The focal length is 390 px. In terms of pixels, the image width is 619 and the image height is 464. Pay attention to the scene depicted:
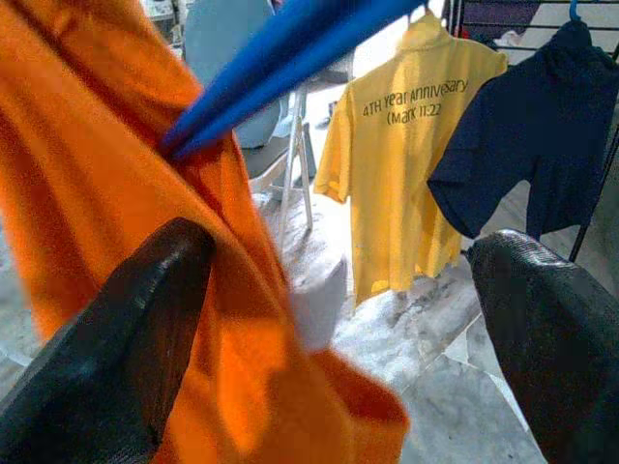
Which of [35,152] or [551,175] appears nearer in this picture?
[35,152]

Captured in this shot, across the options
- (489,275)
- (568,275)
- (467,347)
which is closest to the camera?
(568,275)

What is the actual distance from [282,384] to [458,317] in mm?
1051

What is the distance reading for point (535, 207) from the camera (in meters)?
0.81

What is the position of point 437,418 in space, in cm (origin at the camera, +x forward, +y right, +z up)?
(86.2, 28.4, -42.2)

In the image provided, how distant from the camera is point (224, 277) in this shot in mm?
96

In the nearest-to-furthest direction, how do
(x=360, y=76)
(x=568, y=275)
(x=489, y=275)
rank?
1. (x=568, y=275)
2. (x=489, y=275)
3. (x=360, y=76)

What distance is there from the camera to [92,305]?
64mm

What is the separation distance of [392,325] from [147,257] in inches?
40.29

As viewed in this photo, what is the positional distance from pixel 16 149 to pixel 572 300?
0.12 m

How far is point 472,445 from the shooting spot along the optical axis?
0.82 meters

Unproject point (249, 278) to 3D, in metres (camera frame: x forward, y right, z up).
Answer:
(0.093, -0.014, -0.012)

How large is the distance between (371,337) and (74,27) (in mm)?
1001

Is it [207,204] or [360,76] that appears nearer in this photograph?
[207,204]

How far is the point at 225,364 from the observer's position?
108 millimetres

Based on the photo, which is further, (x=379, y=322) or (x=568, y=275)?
(x=379, y=322)

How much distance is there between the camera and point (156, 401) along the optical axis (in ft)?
0.22

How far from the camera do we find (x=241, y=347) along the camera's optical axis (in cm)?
10.3

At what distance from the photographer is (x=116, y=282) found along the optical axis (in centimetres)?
6.8

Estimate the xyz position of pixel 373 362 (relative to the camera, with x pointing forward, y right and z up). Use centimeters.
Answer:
(95.7, 15.8, -32.9)

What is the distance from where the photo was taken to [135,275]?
0.228ft

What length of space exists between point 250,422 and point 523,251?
8.2cm

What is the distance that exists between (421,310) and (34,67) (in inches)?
42.55
